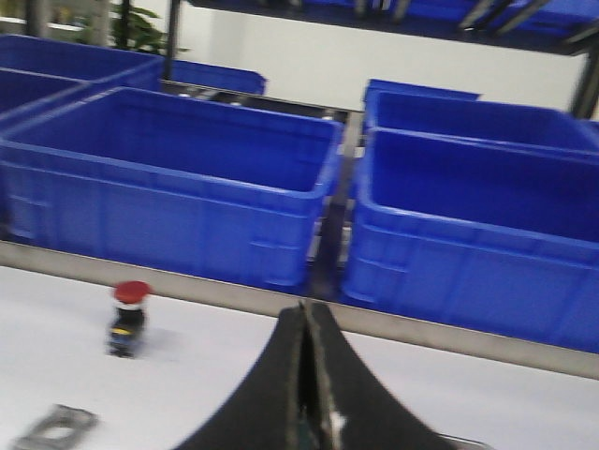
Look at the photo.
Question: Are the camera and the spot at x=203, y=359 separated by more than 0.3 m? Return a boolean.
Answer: True

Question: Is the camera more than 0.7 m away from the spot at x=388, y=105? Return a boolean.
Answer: True

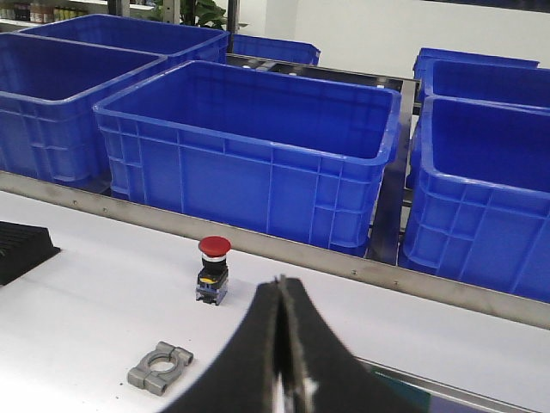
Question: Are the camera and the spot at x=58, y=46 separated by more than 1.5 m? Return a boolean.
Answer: False

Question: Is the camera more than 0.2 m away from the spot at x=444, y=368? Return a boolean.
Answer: True

